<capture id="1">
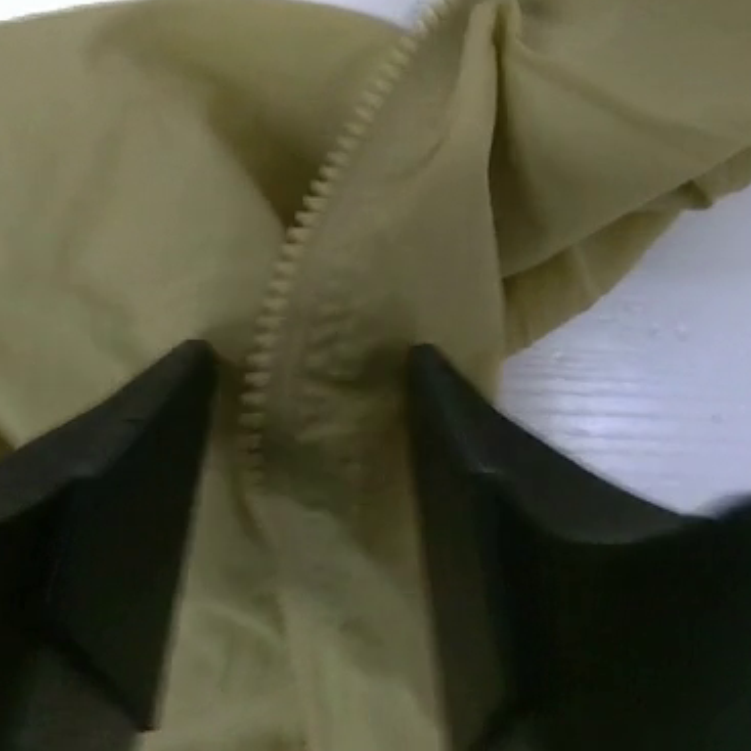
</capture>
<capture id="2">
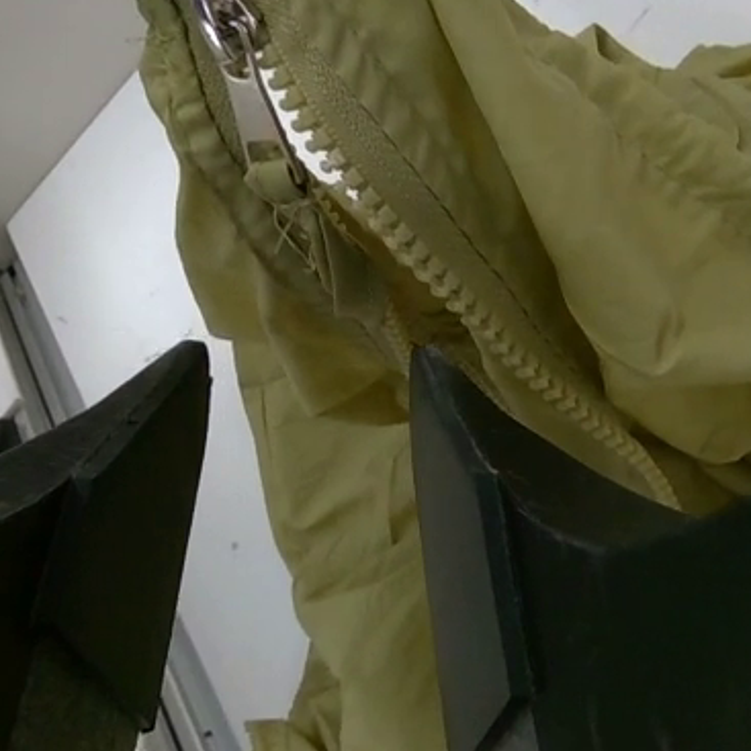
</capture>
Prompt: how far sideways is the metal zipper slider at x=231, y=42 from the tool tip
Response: 0.009 metres to the left

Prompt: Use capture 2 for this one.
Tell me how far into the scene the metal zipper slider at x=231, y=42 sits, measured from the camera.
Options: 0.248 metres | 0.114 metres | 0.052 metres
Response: 0.114 metres

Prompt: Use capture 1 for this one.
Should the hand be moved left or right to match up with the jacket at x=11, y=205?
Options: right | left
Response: left

